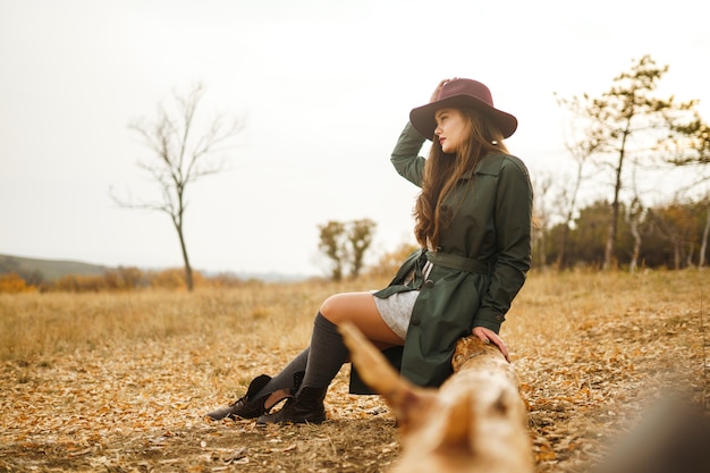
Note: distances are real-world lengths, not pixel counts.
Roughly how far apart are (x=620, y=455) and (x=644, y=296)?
748 cm

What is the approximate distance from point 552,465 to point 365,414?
79.4 inches

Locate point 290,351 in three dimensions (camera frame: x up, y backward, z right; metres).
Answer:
(-1.57, -7.12, -0.88)

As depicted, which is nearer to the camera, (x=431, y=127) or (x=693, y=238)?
(x=431, y=127)

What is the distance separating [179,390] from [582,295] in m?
7.84

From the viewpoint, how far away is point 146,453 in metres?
2.99

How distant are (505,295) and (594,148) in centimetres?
1930

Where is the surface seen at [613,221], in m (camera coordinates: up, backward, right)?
(0.54, -19.11, 9.46)

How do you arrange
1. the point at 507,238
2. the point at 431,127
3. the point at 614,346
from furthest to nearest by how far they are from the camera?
the point at 614,346 > the point at 431,127 > the point at 507,238

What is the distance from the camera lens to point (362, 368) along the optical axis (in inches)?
58.9

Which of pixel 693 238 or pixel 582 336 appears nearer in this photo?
pixel 582 336

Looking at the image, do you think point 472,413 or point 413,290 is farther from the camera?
point 413,290

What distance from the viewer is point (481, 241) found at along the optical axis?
8.97 ft

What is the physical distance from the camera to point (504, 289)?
2666 mm

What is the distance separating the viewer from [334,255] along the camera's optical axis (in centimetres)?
3750

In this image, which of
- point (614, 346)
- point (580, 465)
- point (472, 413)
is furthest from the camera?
point (614, 346)

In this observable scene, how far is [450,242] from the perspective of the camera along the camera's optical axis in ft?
9.20

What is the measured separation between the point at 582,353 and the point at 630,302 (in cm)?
370

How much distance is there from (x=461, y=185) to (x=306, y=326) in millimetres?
6224

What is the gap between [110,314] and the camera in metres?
10.8

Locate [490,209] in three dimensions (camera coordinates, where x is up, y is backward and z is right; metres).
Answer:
(0.14, -2.71, 0.71)

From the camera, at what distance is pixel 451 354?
2600 mm

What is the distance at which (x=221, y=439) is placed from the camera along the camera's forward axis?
3.15 m
